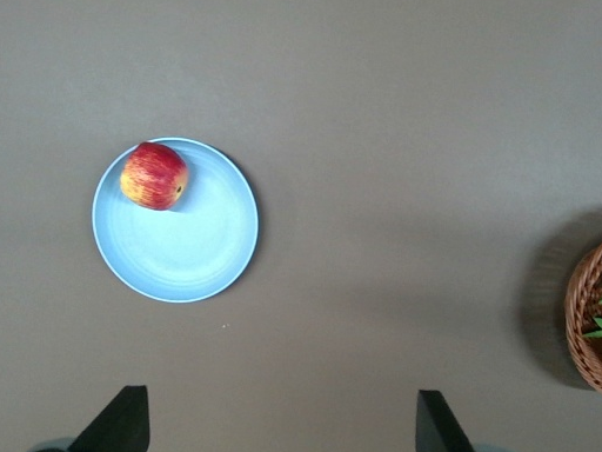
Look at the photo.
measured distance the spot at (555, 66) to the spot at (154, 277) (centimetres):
55.5
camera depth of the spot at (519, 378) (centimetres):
59.3
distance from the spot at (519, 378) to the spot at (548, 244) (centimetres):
18.4
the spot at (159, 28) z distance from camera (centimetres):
55.0
